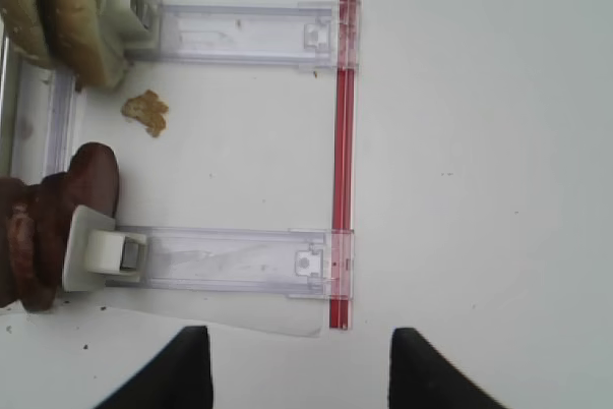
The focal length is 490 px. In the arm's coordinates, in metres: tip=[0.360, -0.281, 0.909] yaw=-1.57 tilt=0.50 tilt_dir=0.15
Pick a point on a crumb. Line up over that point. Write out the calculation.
Crumb: at (143, 107)
Where the gripper would land: (321, 321)
Offset right in the picture ≈ -0.102 m
Offset up in the picture ≈ 0.121 m
Picture right, in the arm's axes = (cos(yaw), sin(yaw)) = (cos(-1.57), sin(-1.57)) = (0.001, -1.000)
Picture up, in the arm's axes = (-sin(yaw), cos(yaw)) = (1.000, 0.001)
Move = offset right × picture right + offset up × picture up = -0.102 × (0.001, -1.000) + 0.121 × (1.000, 0.001) = (0.121, 0.102) m
Target = tip + move = (0.360, -0.281) + (0.121, 0.102) = (0.481, -0.179) m
Length of the move = √(0.121² + 0.102²) = 0.158 m
Lined up before moving (within 0.02 m)? 0.158 ≥ 0.02, so no
